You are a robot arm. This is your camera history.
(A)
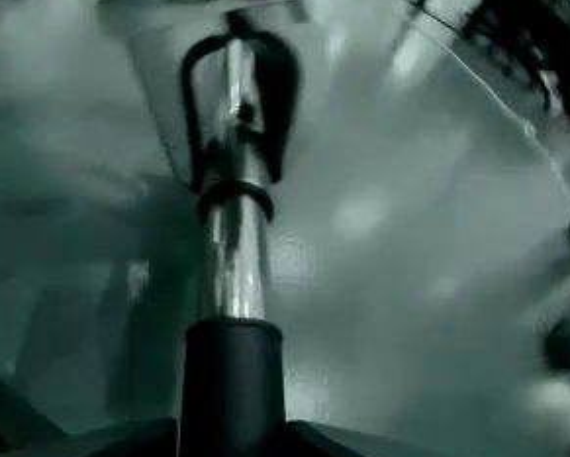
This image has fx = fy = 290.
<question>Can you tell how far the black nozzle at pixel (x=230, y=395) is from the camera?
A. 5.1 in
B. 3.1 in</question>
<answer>B</answer>
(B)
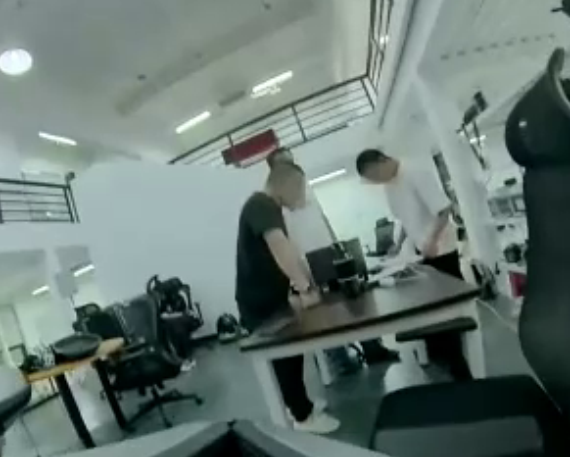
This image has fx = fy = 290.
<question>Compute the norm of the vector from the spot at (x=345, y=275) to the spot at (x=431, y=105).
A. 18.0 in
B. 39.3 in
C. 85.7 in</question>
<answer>C</answer>
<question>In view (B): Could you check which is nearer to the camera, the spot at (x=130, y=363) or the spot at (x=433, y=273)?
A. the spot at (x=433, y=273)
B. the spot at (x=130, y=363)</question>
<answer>A</answer>
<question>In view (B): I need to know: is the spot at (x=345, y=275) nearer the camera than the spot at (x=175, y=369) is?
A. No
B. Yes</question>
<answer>B</answer>
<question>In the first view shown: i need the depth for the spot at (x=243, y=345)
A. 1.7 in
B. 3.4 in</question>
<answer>B</answer>
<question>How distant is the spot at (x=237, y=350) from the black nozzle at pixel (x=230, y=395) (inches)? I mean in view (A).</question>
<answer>0.6 in.</answer>
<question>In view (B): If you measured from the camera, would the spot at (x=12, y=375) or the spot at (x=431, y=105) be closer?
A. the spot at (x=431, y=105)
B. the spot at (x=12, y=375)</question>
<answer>B</answer>
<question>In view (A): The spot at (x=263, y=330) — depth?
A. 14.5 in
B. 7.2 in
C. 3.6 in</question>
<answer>C</answer>
